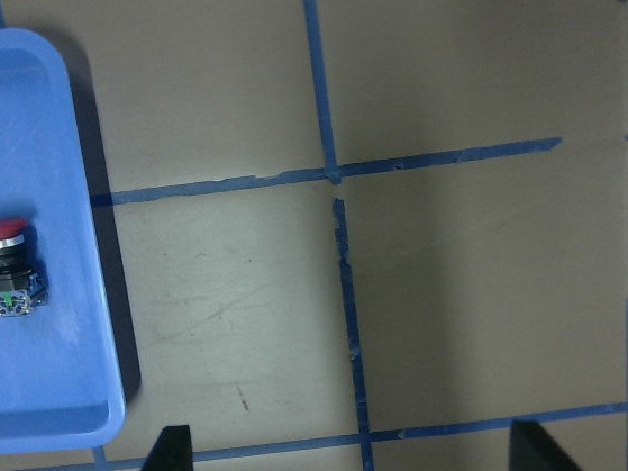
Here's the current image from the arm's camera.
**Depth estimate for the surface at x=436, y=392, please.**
17.2in

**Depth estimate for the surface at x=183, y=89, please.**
15.1in

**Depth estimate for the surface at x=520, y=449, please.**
5.4in

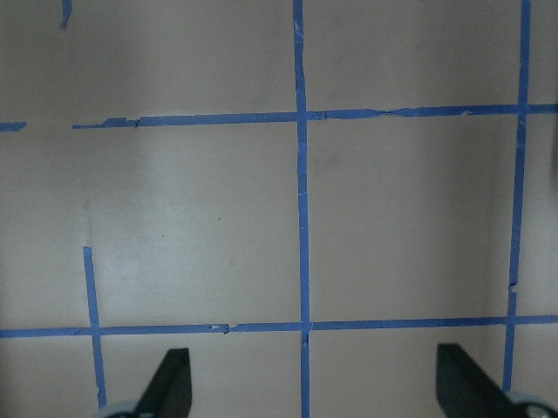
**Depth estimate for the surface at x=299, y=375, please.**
18.9in

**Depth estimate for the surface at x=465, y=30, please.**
16.7in

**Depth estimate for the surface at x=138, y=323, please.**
18.6in

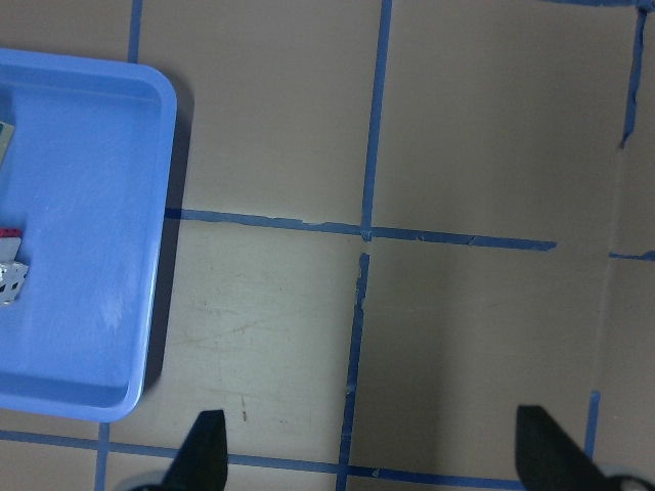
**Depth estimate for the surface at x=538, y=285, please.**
18.2in

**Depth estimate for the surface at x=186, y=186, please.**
18.1in

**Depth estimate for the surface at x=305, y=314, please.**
18.3in

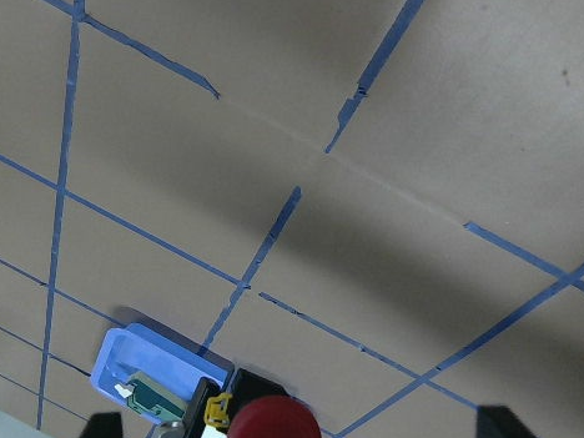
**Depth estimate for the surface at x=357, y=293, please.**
24.3in

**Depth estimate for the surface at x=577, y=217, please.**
18.4in

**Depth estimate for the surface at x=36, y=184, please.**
26.1in

